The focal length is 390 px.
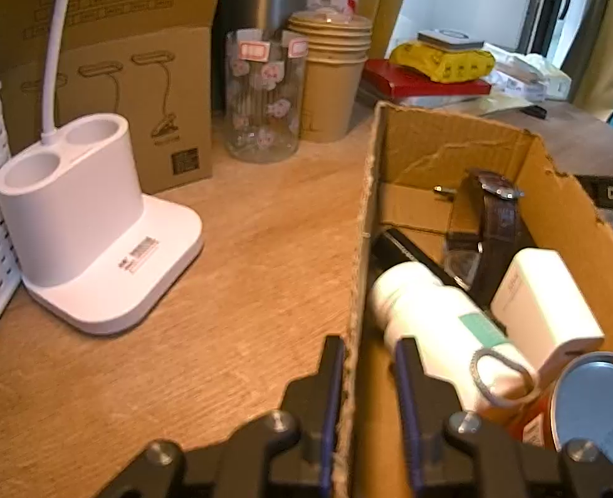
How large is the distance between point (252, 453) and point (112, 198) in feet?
0.585

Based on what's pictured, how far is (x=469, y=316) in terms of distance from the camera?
13.3 cm

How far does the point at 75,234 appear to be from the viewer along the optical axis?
179 mm

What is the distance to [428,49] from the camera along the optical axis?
41.9 cm

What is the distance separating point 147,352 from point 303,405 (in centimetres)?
11.4

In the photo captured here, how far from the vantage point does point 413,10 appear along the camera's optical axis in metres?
2.059

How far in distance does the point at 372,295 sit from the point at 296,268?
66mm

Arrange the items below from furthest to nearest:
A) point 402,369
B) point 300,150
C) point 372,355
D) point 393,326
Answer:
1. point 300,150
2. point 372,355
3. point 393,326
4. point 402,369

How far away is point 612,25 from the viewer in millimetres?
725

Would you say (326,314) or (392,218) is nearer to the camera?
(326,314)

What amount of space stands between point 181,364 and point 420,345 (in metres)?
0.109

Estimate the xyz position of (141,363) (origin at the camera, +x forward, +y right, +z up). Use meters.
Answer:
(0.166, -0.080, -0.053)

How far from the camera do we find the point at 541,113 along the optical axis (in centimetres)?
47.8

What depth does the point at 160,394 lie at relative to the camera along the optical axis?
0.510 feet

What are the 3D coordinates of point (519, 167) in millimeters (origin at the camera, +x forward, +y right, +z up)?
(256, 160, 63)

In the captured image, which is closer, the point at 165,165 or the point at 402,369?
the point at 402,369

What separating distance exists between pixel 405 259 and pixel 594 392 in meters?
0.127

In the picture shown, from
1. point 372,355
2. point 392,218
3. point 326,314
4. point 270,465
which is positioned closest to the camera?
point 270,465

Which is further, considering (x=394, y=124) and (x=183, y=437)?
(x=394, y=124)

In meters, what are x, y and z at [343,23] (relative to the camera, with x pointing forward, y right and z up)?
(0.277, 0.024, 0.186)

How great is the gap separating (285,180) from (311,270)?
0.332 ft

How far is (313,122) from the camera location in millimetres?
339

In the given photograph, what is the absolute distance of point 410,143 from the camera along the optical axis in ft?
0.873
